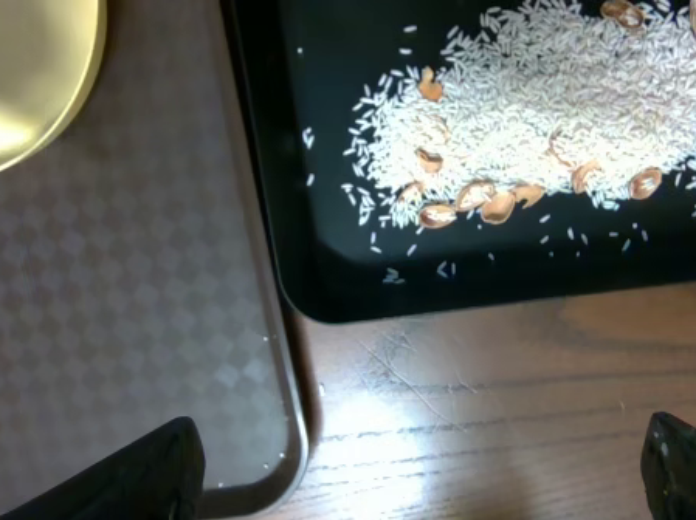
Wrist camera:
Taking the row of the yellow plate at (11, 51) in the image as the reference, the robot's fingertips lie below it.
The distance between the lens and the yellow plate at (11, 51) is 10 inches.
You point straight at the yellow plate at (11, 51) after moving 8 inches left and 3 inches up.
